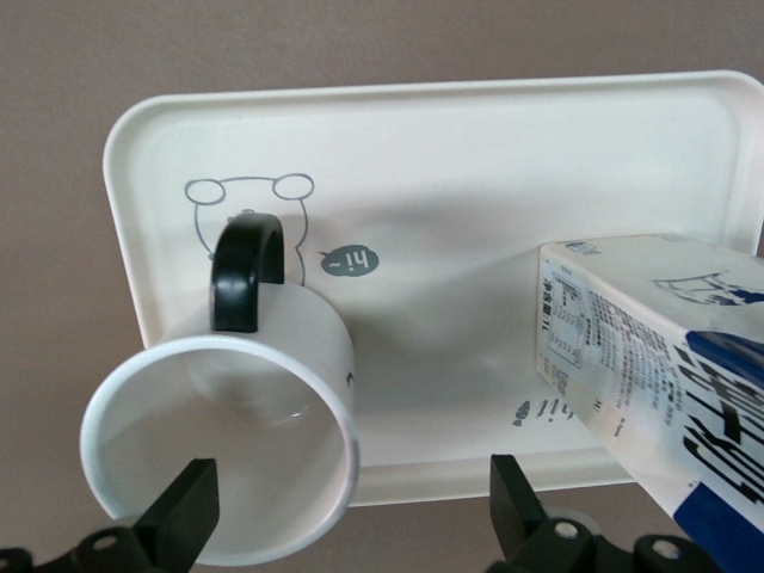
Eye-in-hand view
| the cream tray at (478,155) position wrt fingertips | right by 0.053 meters, up by 0.121 meters and forward by 0.063 meters |
| fingertip-to-cup lateral offset | left by 0.065 meters |
| the black loop handle lateral side vs the fingertips | left |
| the black loop handle up/down from approach axis (gripper frame) | up by 0.070 meters |
| range to the black loop handle | 0.155 meters |
